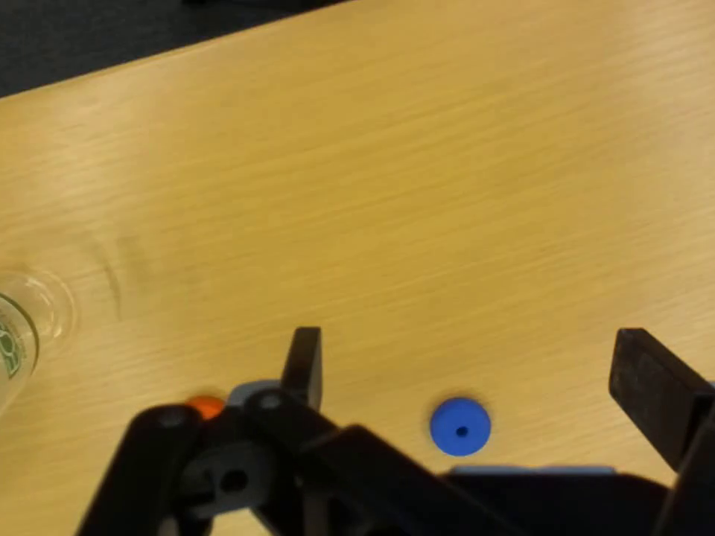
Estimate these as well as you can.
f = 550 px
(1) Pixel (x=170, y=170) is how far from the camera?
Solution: approximately 30.3 cm
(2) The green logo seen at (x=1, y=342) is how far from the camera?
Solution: approximately 24.6 cm
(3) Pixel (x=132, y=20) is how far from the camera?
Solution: approximately 121.5 cm
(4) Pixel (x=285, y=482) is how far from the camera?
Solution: approximately 10.8 cm
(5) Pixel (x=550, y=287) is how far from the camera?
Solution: approximately 32.6 cm
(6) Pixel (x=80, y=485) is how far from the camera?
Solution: approximately 35.0 cm
